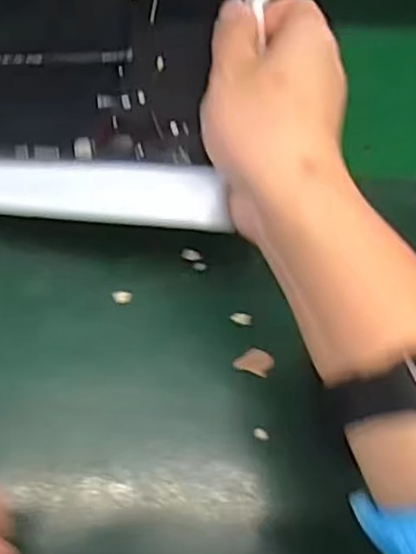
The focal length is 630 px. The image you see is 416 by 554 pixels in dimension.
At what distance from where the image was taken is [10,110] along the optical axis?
356 mm

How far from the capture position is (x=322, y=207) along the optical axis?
275mm

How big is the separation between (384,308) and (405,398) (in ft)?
0.119

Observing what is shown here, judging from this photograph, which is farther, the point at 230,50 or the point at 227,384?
the point at 227,384

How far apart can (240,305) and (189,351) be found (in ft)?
0.142

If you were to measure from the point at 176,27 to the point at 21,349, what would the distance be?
20.7cm

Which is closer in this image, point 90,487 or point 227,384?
point 90,487

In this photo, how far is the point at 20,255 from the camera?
387 mm

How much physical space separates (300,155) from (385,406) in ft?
0.366

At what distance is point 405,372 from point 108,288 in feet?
0.646

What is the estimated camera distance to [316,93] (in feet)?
1.006

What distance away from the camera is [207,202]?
0.337m

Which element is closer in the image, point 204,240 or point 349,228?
point 349,228

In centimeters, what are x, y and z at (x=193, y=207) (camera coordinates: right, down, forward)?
(-0.9, -3.5, 33.8)

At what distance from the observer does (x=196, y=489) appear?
1.175 feet

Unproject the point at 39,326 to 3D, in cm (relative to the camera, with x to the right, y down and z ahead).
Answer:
(-10.6, 3.1, 38.8)

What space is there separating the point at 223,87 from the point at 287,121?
0.131 ft

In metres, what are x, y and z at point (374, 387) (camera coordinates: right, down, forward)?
(0.066, 0.046, 0.266)

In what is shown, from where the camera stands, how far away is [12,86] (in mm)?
364

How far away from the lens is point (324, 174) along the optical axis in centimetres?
28.5

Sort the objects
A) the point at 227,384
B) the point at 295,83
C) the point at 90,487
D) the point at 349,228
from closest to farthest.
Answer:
1. the point at 349,228
2. the point at 295,83
3. the point at 90,487
4. the point at 227,384

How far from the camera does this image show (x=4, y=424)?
0.373 metres

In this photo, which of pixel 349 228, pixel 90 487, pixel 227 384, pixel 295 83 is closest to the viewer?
pixel 349 228
